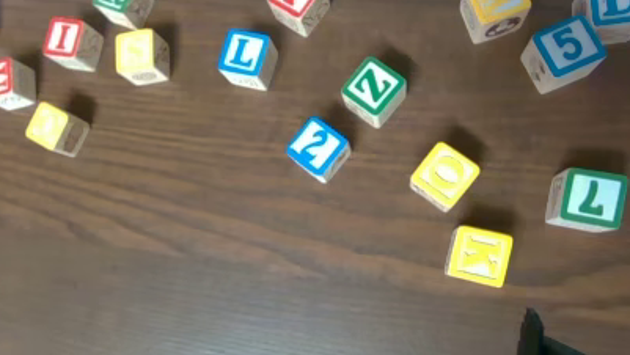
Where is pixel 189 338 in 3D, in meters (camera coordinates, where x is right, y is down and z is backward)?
(-0.090, 0.116, -0.353)

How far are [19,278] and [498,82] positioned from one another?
1.263ft

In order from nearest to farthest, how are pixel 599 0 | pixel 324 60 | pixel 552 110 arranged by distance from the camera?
pixel 599 0
pixel 552 110
pixel 324 60

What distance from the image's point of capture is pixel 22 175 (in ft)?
1.299

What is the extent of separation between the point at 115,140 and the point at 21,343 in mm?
180

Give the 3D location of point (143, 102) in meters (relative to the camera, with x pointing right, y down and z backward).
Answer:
(-0.134, -0.059, -0.389)

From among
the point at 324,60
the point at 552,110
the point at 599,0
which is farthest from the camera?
the point at 324,60

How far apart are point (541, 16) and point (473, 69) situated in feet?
0.172

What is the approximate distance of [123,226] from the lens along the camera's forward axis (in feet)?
1.231

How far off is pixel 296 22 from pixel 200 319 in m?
0.219

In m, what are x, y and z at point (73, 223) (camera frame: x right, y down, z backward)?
(-0.192, 0.036, -0.382)

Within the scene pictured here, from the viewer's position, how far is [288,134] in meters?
0.367

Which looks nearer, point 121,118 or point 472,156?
point 472,156

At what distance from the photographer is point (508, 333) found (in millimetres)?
326

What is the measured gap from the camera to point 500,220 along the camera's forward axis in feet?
1.108

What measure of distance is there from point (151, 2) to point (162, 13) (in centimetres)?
1.3

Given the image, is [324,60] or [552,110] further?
[324,60]

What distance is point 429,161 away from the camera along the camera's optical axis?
32.0 centimetres

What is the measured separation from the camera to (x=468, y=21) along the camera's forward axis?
1.158 ft

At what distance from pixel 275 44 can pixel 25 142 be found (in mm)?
223

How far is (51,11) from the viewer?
41.7 cm

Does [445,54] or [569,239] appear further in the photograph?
[445,54]

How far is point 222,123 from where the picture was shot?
37.6cm
